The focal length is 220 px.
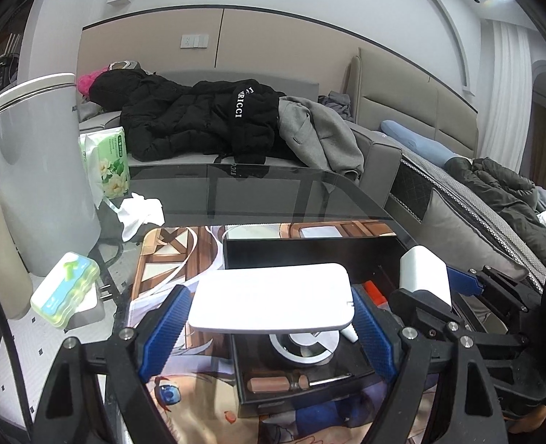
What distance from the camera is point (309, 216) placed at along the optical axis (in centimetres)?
36.4

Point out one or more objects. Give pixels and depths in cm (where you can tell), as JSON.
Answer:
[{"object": "black tray", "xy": [300, 245], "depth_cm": 18.4}, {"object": "dark glass tabletop", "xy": [270, 192]}, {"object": "cartoon-printed mat", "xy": [169, 246], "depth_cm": 25.0}, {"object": "crumpled tissue", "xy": [139, 213], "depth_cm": 27.3}, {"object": "grey sofa", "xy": [379, 159], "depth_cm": 81.5}, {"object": "grey hoodie", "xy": [317, 129], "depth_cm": 84.0}]

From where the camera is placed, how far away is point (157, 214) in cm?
29.3

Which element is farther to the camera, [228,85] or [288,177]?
[228,85]

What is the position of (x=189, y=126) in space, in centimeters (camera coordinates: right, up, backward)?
(-29.3, 33.9, -70.0)

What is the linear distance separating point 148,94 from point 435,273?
1.077m

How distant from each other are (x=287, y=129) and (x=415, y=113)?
1289 mm

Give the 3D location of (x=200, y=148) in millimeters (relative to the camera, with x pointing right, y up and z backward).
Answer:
(-258, 263, -736)

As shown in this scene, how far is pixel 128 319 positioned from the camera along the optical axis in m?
0.159

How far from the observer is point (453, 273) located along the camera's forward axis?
13.5cm

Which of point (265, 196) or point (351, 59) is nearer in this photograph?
point (265, 196)

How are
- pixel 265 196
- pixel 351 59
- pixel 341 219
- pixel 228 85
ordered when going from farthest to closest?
pixel 351 59, pixel 228 85, pixel 265 196, pixel 341 219

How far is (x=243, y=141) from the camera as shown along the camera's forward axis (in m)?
0.713

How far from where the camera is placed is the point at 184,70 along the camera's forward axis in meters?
1.006

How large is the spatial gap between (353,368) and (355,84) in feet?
5.001

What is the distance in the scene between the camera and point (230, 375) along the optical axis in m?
0.142

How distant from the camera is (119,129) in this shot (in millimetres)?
285

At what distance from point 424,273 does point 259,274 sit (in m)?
0.108
